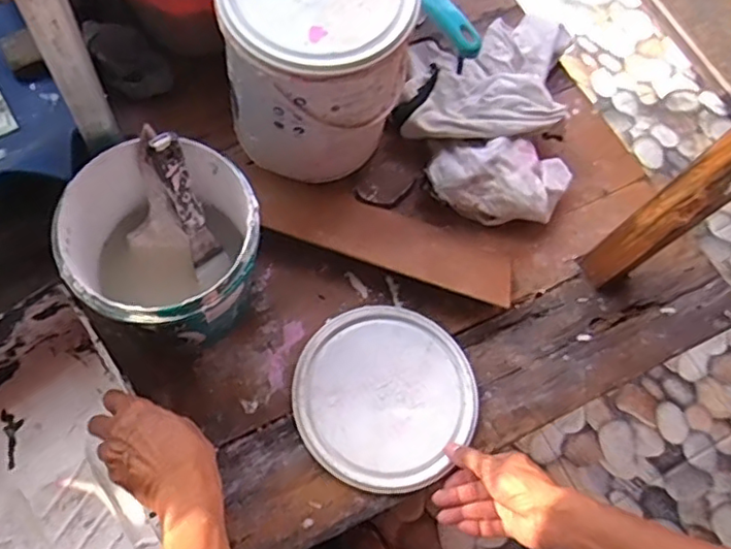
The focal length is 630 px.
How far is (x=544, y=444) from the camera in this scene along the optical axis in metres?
1.431

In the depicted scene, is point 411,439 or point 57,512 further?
point 411,439

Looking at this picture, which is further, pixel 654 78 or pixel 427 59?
pixel 654 78

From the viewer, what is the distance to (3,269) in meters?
0.633

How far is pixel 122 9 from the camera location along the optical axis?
2.378 feet

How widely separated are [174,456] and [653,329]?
1.728 feet

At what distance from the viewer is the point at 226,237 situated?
638mm

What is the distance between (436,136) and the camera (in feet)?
2.446

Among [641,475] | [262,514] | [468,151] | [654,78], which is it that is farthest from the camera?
[654,78]

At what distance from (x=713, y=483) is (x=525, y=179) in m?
1.108

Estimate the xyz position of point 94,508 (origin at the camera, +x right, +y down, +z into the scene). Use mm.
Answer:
(-239, 206, 536)

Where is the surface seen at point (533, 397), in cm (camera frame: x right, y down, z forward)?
(17.2, 12.7, 67.2)

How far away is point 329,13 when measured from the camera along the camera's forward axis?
56.6 centimetres

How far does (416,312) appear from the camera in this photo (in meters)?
0.678

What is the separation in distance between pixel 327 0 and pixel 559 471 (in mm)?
1161

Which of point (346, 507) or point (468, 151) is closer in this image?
point (346, 507)

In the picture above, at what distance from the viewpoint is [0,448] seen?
561 mm

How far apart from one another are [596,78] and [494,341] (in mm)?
1416

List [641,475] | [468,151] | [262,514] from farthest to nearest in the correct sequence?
[641,475], [468,151], [262,514]

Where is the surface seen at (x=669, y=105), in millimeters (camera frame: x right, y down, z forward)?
(840, -470, 1848)

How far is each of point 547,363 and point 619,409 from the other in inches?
35.36

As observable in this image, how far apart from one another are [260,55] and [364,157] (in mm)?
215

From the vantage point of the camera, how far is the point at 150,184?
22.03 inches
